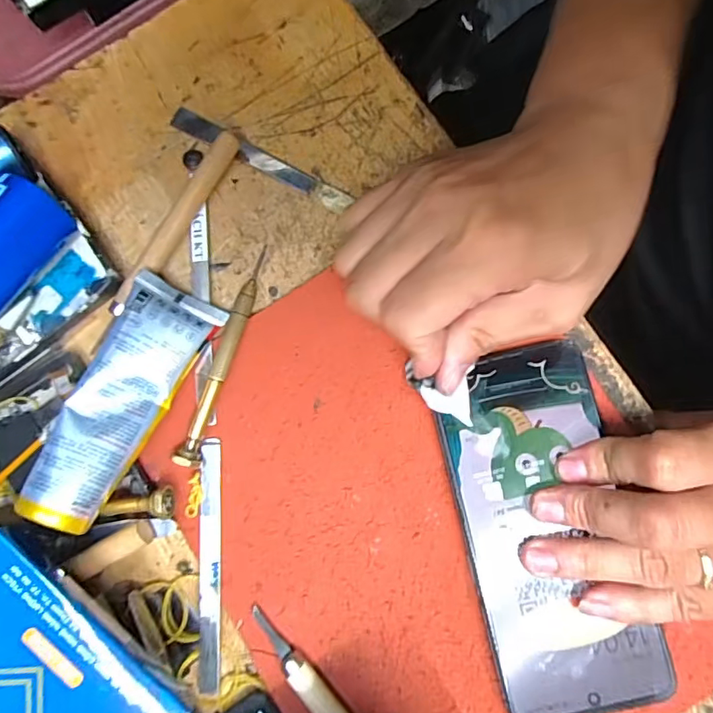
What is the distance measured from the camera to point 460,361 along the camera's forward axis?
22.3 centimetres

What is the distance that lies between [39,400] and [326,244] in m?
0.161

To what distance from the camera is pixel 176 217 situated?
0.254 metres

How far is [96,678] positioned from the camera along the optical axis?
185 mm

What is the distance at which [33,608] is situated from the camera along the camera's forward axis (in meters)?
0.186

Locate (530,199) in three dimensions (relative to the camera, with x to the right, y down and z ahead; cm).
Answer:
(6.2, -5.6, 18.5)

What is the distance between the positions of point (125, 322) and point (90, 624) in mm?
121

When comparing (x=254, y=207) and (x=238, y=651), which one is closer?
(x=238, y=651)

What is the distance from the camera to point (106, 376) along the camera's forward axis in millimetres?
227

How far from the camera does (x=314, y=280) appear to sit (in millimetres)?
258

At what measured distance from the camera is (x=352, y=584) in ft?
0.788

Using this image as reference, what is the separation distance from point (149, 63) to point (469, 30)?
594mm

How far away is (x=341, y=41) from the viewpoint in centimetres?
27.7

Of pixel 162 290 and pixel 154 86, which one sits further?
pixel 154 86

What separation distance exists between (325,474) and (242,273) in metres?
0.109

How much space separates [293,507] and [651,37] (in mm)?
254

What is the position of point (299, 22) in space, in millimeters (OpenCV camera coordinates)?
(-31, -180, 278)

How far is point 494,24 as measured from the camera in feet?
2.498

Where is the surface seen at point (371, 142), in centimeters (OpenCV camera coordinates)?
(0.8, -11.2, 27.1)

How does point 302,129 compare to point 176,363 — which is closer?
point 176,363

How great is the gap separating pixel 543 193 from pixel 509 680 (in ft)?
0.662
